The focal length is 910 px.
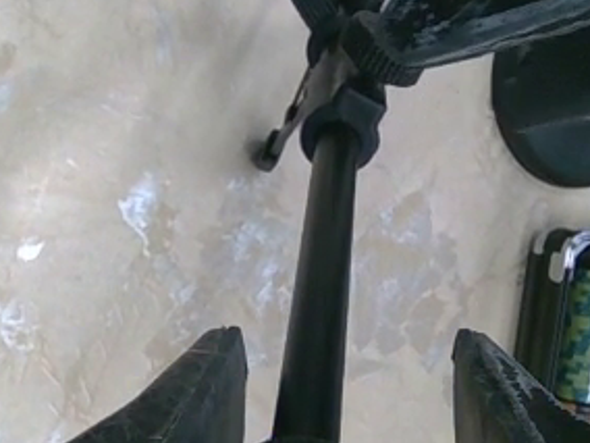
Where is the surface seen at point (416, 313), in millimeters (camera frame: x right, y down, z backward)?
(61, 46, -448)

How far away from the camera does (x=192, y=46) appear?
38.9 cm

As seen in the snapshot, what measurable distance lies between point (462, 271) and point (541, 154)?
0.238 feet

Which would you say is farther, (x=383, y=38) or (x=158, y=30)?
(x=158, y=30)

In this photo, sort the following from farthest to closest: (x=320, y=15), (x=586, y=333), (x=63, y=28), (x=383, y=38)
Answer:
(x=586, y=333), (x=63, y=28), (x=320, y=15), (x=383, y=38)

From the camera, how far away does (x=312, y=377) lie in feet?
0.515

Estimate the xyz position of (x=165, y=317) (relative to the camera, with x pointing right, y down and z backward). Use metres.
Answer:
(-0.055, 0.041, -0.393)

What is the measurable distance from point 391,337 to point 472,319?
0.049 meters

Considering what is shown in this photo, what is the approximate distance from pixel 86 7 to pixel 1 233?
0.096 m

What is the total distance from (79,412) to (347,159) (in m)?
0.218

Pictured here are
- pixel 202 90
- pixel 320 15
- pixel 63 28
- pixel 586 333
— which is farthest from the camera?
pixel 586 333

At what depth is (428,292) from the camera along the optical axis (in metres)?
0.450

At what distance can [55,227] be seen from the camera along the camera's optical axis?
371 mm

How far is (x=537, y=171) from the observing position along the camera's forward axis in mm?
466

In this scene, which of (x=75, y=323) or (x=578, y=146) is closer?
(x=75, y=323)

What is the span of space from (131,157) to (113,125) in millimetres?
15

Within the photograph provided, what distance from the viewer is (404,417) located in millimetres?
450

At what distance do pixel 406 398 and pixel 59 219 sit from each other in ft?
0.630

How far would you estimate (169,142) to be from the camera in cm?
38.8

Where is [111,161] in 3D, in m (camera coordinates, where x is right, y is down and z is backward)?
(-0.075, -0.025, -0.378)

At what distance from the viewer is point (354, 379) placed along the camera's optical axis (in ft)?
1.431

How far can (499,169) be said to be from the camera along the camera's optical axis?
46.1 cm

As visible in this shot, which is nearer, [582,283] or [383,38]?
[383,38]
